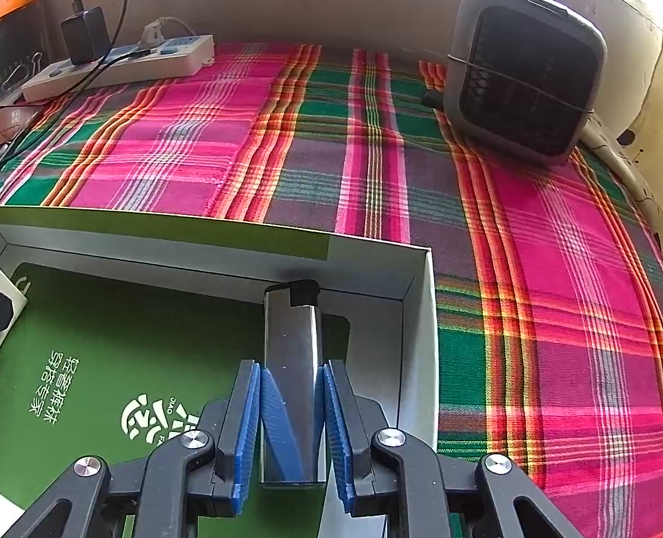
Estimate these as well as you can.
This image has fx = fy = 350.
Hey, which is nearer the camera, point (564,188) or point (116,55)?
Point (564,188) is closer.
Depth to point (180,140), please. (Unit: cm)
The depth is 21.9 centimeters.
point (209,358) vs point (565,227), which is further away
My answer is point (565,227).
